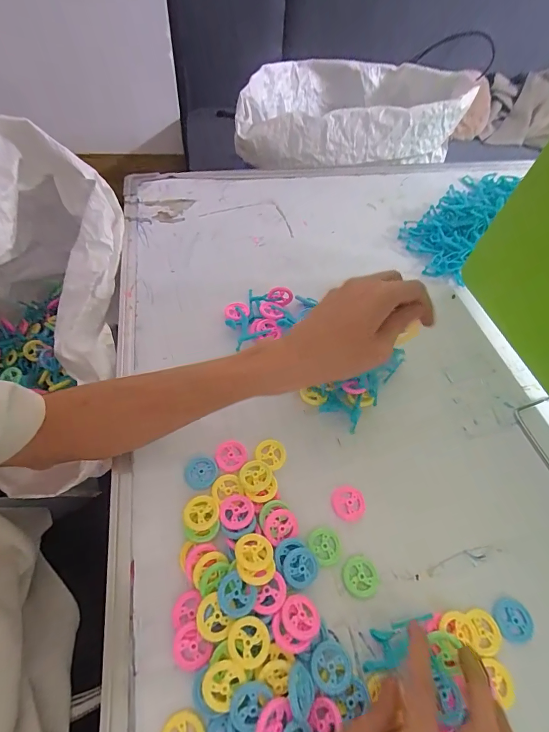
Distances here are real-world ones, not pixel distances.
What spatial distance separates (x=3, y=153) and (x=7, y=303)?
222mm

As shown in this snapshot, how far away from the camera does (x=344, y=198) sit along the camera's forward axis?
555 mm

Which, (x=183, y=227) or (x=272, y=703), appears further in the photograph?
(x=183, y=227)

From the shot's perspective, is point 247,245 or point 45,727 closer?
point 45,727

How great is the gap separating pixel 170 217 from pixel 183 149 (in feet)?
2.592

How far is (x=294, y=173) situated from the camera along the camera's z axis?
0.582m

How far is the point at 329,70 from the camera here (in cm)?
70.7

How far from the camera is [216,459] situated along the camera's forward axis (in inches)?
13.29

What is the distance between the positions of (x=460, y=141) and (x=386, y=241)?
2.816 ft

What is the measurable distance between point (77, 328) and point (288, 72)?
65.5 centimetres

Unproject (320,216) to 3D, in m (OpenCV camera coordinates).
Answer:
(0.068, -0.219, 0.525)

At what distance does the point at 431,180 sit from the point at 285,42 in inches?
29.74

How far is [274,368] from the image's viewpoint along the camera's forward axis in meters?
0.268

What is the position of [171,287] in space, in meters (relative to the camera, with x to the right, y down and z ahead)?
(-0.146, -0.112, 0.507)

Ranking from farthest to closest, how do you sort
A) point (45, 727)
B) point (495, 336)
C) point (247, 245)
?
point (247, 245) → point (495, 336) → point (45, 727)

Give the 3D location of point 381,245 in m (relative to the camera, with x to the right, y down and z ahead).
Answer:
(0.153, -0.173, 0.512)

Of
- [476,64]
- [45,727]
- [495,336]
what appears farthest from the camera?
[476,64]

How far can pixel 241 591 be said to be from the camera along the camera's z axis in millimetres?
268

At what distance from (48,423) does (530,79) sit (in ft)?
5.302

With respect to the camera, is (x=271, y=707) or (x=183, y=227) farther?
(x=183, y=227)

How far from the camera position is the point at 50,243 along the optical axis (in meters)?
0.525

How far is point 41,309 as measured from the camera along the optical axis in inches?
21.95

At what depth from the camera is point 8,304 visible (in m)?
0.549
